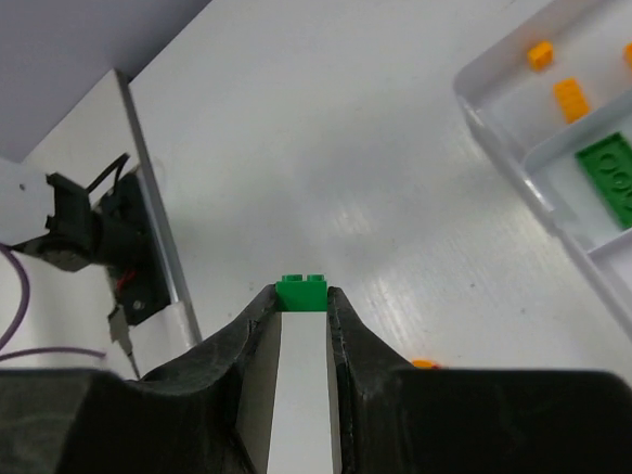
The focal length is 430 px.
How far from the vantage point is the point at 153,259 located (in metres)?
0.520

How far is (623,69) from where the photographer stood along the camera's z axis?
31.5cm

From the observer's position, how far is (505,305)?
1.071ft

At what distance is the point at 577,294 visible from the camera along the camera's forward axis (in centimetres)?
30.4

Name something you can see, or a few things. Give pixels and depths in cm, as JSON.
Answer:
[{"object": "small green lego", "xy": [301, 293], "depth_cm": 13.5}]

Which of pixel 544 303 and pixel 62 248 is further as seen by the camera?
pixel 62 248

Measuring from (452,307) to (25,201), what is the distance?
1.270 feet

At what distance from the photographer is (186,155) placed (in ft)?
1.788

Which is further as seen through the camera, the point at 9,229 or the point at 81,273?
the point at 81,273

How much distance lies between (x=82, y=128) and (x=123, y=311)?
1.034ft

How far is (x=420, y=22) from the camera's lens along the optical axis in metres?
0.414

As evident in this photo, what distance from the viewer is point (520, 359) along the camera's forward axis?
31.4 centimetres

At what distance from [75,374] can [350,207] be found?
1.255 ft

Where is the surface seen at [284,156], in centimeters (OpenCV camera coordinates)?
(-3.4, -8.7, 46.5)

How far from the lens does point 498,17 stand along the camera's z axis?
375 millimetres

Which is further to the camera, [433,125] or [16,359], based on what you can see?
[16,359]

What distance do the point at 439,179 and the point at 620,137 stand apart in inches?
5.22

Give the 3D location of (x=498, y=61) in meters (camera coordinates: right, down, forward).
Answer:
(0.148, -0.143, 0.345)
